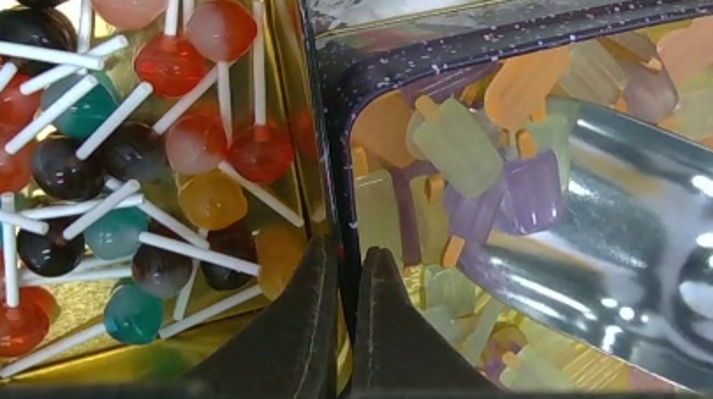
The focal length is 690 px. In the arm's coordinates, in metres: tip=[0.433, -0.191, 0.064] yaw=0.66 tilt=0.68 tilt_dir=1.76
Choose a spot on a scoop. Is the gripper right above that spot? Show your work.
Scoop: pixel (690, 264)
Spot straight below the gripper: (337, 233)
Offset right in the picture ~ 0.086 m
Offset up in the picture ~ -0.013 m
Picture right, in the arm's axes = (cos(yaw), sin(yaw)) = (cos(0.66), sin(0.66)) = (0.790, 0.613)
Picture up, in the arm's axes = (-sin(yaw), cos(yaw)) = (-0.613, 0.790)
Move = offset right * picture right + offset up * picture up = 0.086 * (0.790, 0.613) + (-0.013) * (-0.613, 0.790) = (0.076, 0.042) m
New position = tip + move = (0.433, -0.191) + (0.076, 0.042) = (0.509, -0.149) m
Length of the move = sqrt(0.076**2 + 0.042**2) = 0.087 m
Lined up (within 0.02 m)? 0.087 >= 0.02, so no
